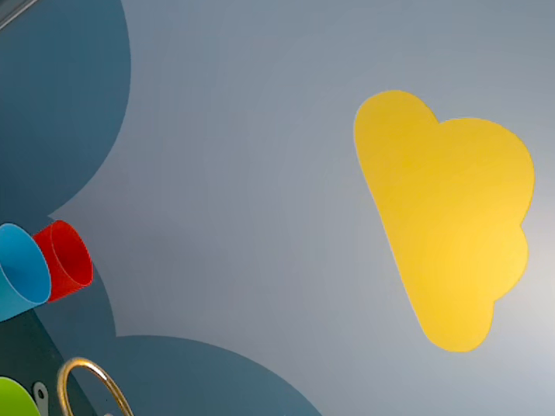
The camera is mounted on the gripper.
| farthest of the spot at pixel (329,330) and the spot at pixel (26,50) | the spot at pixel (329,330) |
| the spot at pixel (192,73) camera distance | 27.9 inches |
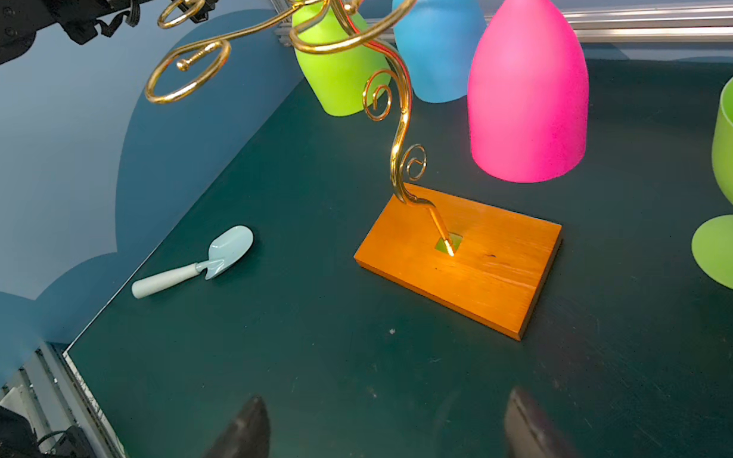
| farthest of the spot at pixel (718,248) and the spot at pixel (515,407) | the spot at pixel (718,248) |
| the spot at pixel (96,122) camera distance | 26.8 inches |
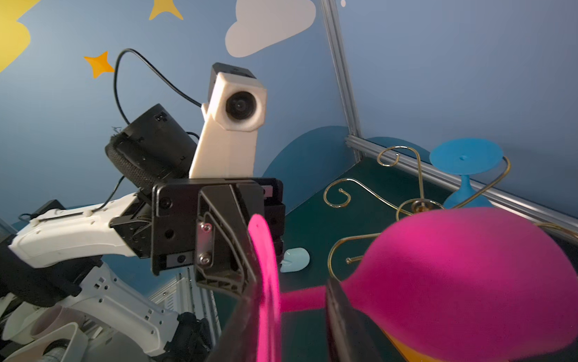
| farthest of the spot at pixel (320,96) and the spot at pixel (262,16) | the spot at pixel (320,96) |
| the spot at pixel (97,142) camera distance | 23.7 inches |
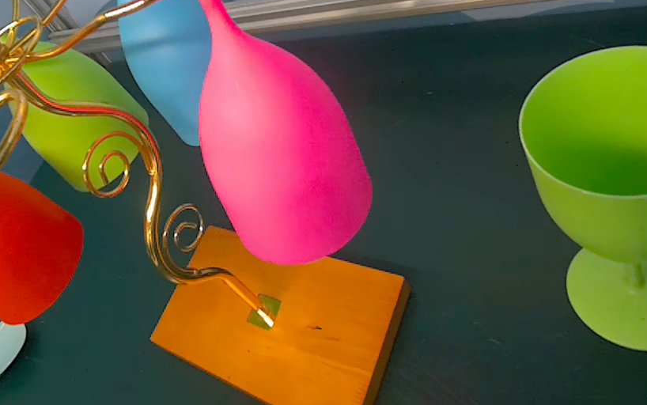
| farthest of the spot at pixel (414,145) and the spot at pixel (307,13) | the spot at pixel (307,13) |
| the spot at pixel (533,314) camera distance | 16.4 inches |
